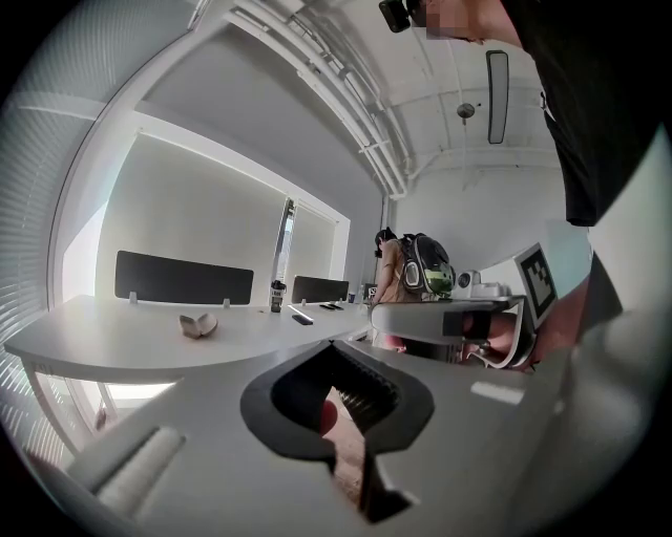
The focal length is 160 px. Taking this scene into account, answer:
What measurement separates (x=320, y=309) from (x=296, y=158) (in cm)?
142.8

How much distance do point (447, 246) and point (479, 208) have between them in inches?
44.28

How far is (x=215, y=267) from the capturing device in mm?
801

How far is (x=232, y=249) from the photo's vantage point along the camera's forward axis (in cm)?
106.5

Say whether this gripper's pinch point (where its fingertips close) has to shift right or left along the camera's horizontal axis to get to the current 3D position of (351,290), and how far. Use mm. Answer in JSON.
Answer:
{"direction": "right", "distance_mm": 208}

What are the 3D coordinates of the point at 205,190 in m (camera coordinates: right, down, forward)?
(-0.905, -0.525, 0.855)

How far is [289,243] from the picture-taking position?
1.527 meters

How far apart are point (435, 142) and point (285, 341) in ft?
13.235

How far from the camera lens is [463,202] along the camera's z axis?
2.675m

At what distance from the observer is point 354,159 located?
2.219m

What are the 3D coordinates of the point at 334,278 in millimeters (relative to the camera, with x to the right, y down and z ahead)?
(-16, 164, 2023)

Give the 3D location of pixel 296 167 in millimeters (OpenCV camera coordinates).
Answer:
(-373, -944, 1351)

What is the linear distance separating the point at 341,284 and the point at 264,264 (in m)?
0.885

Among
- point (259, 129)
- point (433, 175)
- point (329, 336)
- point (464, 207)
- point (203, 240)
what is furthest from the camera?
point (433, 175)

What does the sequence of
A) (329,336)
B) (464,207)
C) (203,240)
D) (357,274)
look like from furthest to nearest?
(464,207) > (357,274) > (203,240) > (329,336)

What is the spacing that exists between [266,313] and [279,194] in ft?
3.519

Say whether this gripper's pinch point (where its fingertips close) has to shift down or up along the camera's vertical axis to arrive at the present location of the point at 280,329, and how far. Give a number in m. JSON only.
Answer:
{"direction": "down", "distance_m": 0.263}

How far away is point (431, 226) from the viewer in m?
2.981

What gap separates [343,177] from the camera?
1.998 m

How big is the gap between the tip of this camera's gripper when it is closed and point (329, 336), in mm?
706

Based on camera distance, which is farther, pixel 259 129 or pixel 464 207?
pixel 464 207

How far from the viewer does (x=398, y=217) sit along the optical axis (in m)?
3.391

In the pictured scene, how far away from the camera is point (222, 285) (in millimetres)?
838

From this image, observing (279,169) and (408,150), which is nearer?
(279,169)

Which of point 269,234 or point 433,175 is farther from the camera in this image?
point 433,175

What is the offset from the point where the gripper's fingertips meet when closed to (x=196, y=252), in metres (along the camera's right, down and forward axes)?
(-0.933, -0.143, 0.747)

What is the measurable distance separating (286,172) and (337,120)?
4.458 feet
